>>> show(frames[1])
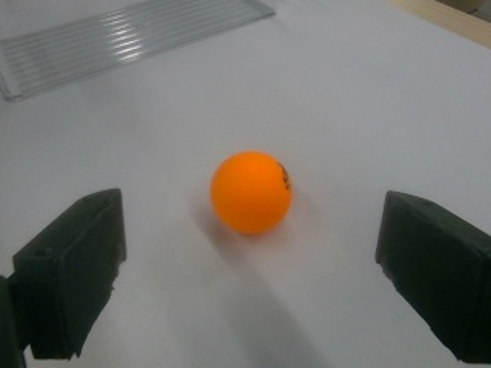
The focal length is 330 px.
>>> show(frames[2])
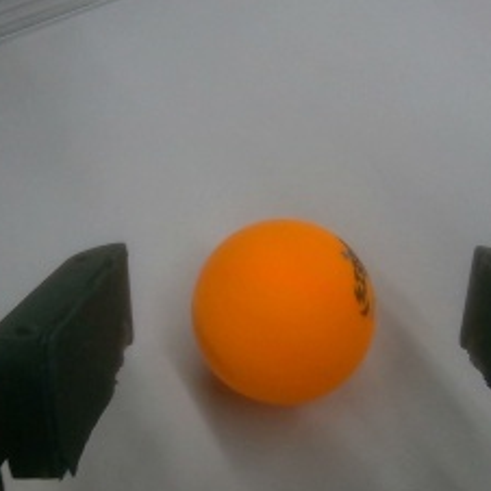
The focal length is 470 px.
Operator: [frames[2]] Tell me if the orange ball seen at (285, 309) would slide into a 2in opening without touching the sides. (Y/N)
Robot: Y.
